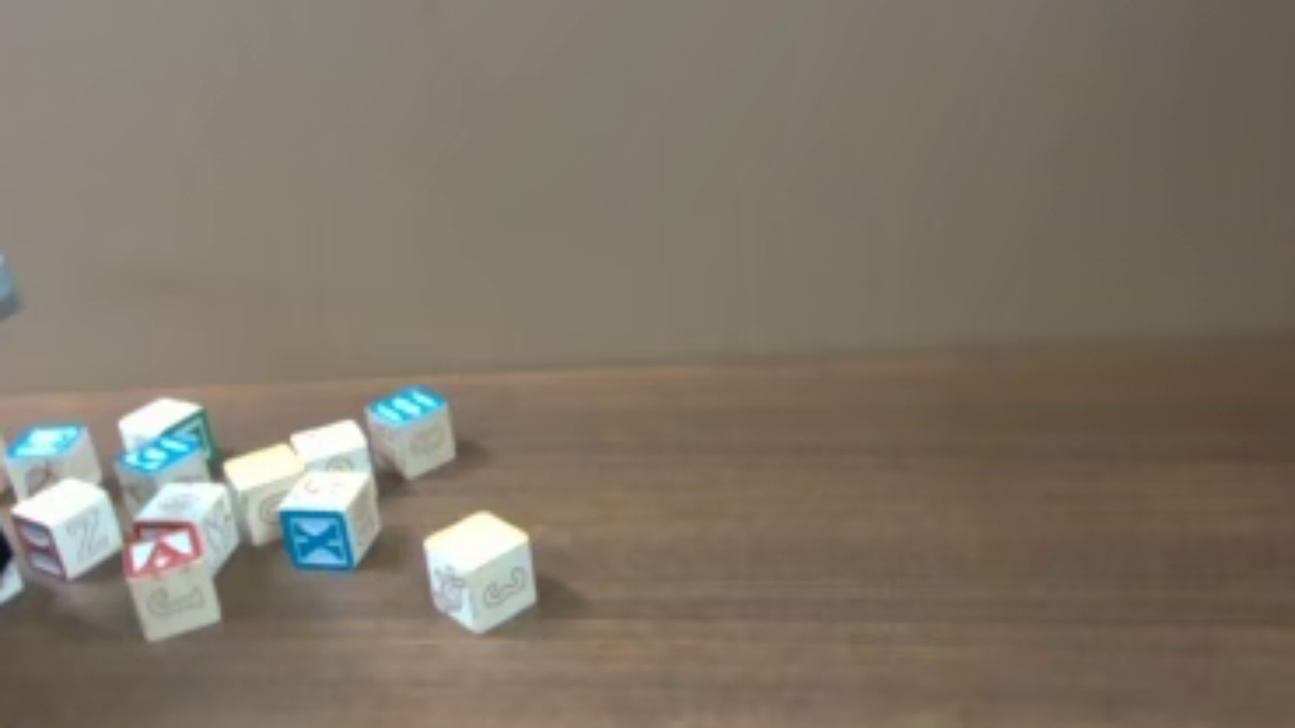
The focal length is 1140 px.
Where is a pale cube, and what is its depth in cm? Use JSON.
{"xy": [260, 474], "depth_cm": 48.6}
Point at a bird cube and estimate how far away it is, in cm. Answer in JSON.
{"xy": [64, 519], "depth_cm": 47.2}
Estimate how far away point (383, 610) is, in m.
0.437
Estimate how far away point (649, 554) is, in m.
0.457
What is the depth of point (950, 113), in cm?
55.9
